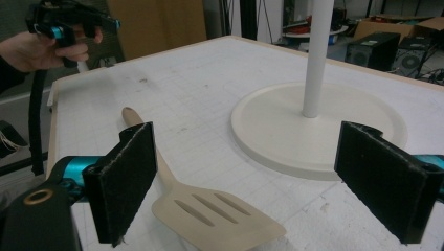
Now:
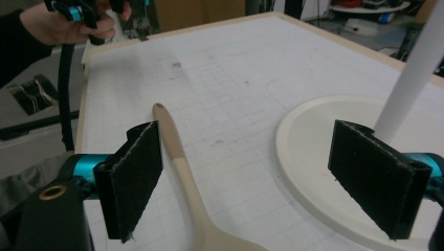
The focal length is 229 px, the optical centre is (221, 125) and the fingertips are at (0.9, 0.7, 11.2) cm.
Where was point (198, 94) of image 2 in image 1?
[163, 99]
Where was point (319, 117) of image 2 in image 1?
[268, 100]
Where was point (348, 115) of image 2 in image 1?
[291, 96]
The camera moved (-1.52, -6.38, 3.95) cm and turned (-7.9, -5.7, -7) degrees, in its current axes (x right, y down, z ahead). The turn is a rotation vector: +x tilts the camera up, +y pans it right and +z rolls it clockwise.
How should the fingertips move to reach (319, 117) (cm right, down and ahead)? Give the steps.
In image 1: (268, 100)
Lens distortion: small
Without the rotation = (268, 100) rotated by (7.9, 5.7, 7) degrees = (299, 74)
Disparity in y = 74 - 117 = -43 px
Pixels from centre = 74 - 125 = -51 px
Depth = (focal length × move down - pixels from centre × move ahead) / disparity = (229 × (-6.38) - (-51) × 3.95) / (-43) = (-1461.02 - (-201.45)) / (-43) = -1259.57 / (-43) = 29.3 cm
Right of the camera ≈ 12.7 cm
Down from the camera ≈ -1.0 cm
Offset = (right, down, depth) - fingertips = (12.7, -1.0, 29.3) - (0.9, 0.7, 11.2) = (11.8, -1.7, 18.1) cm
Between the fingers? no
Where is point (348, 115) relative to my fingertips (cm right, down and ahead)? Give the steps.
In image 1: (291, 96)
Lens distortion: small
Without the rotation = (291, 96) rotated by (7.9, 5.7, 7) degrees = (324, 72)
Disparity in y = 72 - 115 = -43 px
Pixels from centre = 72 - 125 = -53 px
Depth = (focal length × move down - pixels from centre × move ahead) / disparity = (229 × (-6.38) - (-53) × 3.95) / (-43) = (-1461.02 - (-209.35)) / (-43) = -1251.67 / (-43) = 29.1 cm
Right of the camera = (x - centre x) × depth / focal length = (348 - 221) × 29.1 / 229 = 16.1 cm
Down from the camera = (y - centre y) × depth / focal length = (115 - 125) × 29.1 / 229 = -1.3 cm
Offset = (right, down, depth) - fingertips = (16.1, -1.3, 29.1) - (0.9, 0.7, 11.2) = (15.2, -2.0, 17.9) cm
Between the fingers? no
